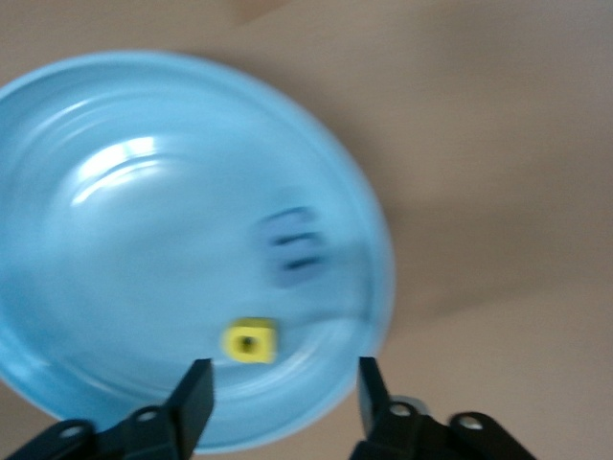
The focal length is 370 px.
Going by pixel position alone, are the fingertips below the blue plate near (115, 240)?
Yes.
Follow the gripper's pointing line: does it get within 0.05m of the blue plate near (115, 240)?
no
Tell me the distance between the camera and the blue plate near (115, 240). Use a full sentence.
The distance between the lens and the blue plate near (115, 240) is 0.177m.
